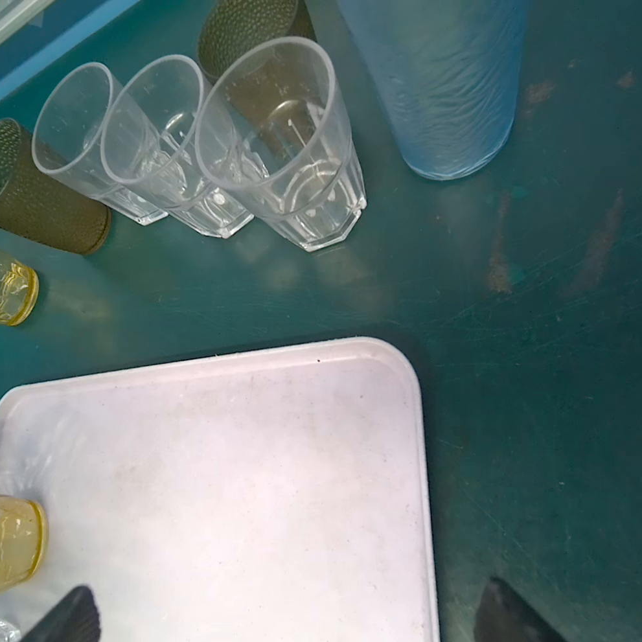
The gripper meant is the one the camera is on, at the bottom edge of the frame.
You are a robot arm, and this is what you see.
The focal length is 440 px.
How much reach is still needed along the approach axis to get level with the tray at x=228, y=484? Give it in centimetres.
approx. 16.1 cm
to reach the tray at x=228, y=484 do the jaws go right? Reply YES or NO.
NO
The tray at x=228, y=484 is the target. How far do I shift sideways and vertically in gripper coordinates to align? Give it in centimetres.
left: 2.9 cm / down: 11.2 cm
